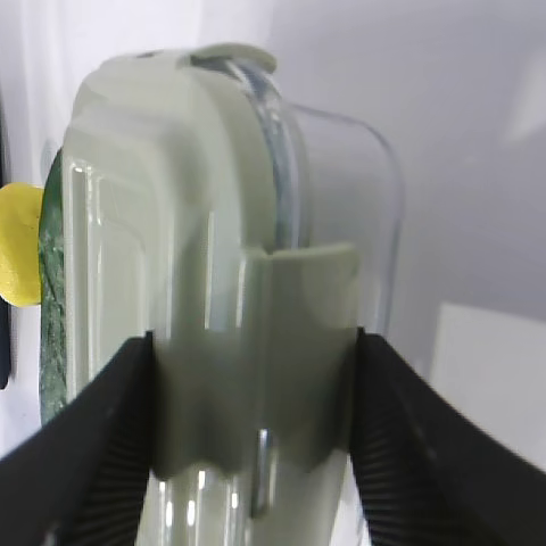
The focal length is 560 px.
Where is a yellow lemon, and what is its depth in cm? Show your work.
Position in the image: (16, 204)
Opposite edges: (11, 304), (14, 183)
Size in pixels = sqrt((14 - 11)**2 + (304 - 183)**2) = 121 px
Real size ~ 6.7 cm
Distance from the camera = focal length * real size / size in pixels = 560 * 6.7 / 121 = 31.0 cm
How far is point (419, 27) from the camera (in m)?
0.138
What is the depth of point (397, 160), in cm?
14.9
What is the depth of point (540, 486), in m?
0.067
